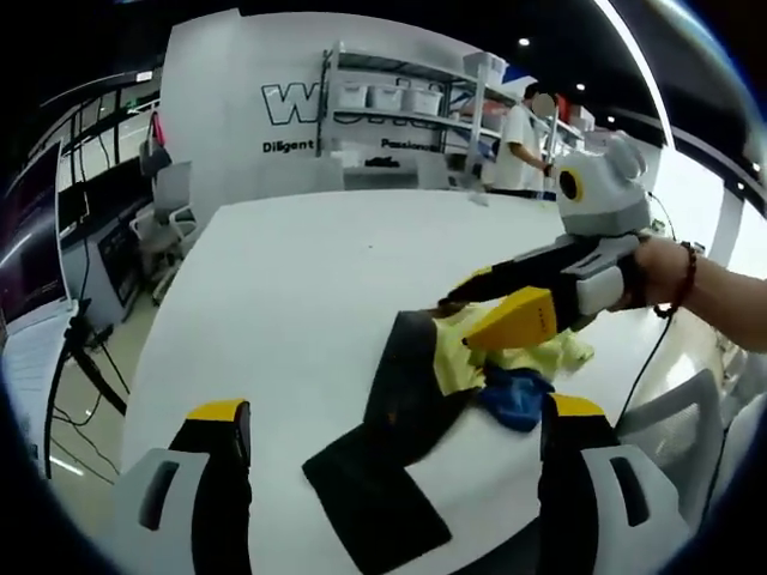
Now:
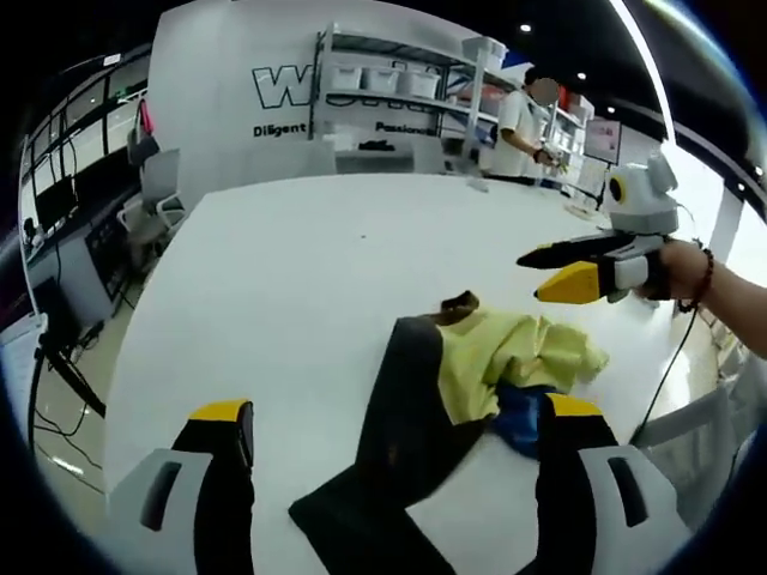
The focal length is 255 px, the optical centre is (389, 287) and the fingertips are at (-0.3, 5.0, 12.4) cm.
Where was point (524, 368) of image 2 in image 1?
[507, 351]
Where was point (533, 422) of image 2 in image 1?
[518, 401]
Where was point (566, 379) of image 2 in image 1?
[549, 364]
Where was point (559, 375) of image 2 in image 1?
[541, 360]
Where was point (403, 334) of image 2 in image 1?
[404, 326]
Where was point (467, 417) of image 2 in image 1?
[456, 388]
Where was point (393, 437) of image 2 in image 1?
[394, 408]
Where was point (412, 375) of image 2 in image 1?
[411, 359]
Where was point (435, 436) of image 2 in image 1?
[430, 409]
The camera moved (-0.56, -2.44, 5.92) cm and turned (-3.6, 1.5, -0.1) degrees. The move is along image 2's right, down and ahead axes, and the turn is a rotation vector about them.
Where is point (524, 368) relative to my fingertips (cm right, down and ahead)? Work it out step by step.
Match in image 1: (507, 351)
Lens distortion: too large to triangulate
Estimated depth ≈ 23.0 cm
Right of the camera ≈ 14.1 cm
Down from the camera ≈ 8.5 cm
From the fingertips = (right, down, depth) - fingertips = (14.1, 8.5, 23.0) - (-0.3, 5.0, 12.4) = (14.4, 3.5, 10.6) cm
Between the fingers? no
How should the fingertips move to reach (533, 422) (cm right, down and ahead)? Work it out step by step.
Match in image 1: (518, 401)
Lens distortion: too large to triangulate
Estimated depth ≈ 20.6 cm
Right of the camera ≈ 15.0 cm
Down from the camera ≈ 14.1 cm
From the fingertips = (right, down, depth) - fingertips = (15.0, 14.1, 20.6) - (-0.3, 5.0, 12.4) = (15.3, 9.1, 8.2) cm
Between the fingers? no
